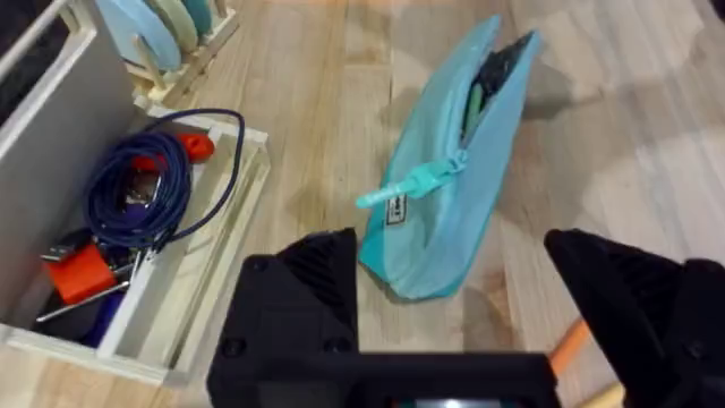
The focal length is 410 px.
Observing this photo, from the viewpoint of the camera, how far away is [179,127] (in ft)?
1.028

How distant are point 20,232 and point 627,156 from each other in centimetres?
46.1

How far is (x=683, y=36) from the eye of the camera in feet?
1.493

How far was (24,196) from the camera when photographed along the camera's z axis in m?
0.228

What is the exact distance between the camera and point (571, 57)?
1.409 ft

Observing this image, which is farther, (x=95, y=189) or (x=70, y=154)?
(x=95, y=189)

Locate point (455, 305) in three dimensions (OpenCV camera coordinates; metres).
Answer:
(0.071, 0.072, 0.305)

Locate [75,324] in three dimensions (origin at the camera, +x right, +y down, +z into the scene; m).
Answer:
(-0.177, 0.073, 0.257)

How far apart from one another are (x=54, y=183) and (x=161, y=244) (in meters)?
0.070

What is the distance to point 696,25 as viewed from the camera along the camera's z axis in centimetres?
46.5

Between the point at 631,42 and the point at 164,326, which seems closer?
the point at 164,326

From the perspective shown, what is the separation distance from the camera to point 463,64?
11.18 inches

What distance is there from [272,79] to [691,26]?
0.468m

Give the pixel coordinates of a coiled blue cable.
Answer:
(143, 186)

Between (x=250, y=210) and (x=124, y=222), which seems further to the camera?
(x=250, y=210)

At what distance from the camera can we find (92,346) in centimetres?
25.6

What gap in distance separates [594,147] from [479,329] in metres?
0.207

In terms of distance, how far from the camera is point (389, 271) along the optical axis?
278mm
